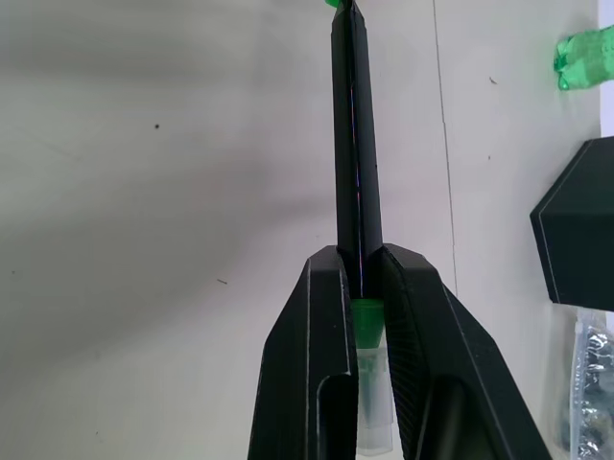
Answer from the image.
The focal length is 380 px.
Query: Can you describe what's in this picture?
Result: A black gripper with long, thin fingers is over a pale, marked surface, with a few green, clear and dark items around it.
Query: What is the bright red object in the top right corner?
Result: The object in the top right corner is green, not red.
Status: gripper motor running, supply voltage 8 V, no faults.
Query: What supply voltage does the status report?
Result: The status reports a supply voltage of 8 V.
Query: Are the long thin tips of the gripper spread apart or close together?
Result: Close together
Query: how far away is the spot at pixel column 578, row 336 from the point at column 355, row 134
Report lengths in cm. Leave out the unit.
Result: 49.7
